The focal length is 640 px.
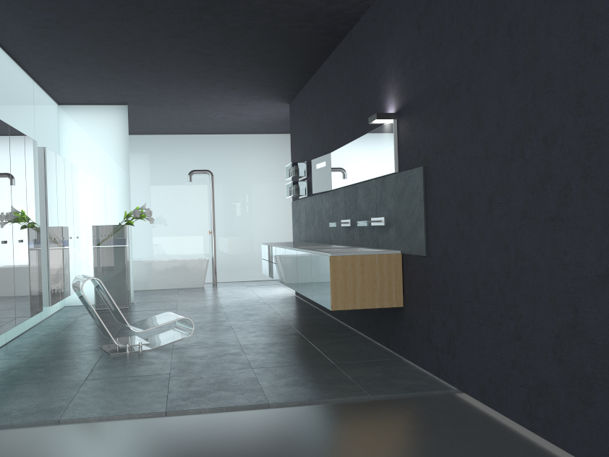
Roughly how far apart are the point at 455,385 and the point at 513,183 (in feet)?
6.13

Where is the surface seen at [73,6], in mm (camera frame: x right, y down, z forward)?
(-2468, -2375, 6808)

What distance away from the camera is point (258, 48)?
28.4ft

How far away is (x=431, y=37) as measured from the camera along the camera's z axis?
549cm

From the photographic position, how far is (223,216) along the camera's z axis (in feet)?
53.4

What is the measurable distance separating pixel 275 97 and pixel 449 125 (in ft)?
23.8

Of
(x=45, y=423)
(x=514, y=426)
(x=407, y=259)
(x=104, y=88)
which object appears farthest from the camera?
(x=104, y=88)

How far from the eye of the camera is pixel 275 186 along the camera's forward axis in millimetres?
16527

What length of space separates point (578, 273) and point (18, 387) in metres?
4.73

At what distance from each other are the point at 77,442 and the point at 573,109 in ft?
12.0

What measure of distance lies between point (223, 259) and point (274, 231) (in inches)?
59.1

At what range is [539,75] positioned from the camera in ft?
12.7

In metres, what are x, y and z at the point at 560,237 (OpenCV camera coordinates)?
(1.47, 0.05, 3.71)

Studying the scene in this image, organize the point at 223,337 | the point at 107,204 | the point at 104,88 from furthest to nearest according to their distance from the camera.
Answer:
the point at 107,204
the point at 104,88
the point at 223,337

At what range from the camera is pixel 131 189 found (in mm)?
15855

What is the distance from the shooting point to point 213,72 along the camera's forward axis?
9.92 metres

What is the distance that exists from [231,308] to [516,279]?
726 cm

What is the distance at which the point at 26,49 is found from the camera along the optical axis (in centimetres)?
833

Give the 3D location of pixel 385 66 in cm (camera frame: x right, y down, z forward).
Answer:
(85, -170, 672)

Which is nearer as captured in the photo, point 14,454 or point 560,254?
point 560,254

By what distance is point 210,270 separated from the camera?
638 inches

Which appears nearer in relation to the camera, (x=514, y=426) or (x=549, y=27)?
(x=549, y=27)

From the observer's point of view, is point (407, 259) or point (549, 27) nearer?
point (549, 27)
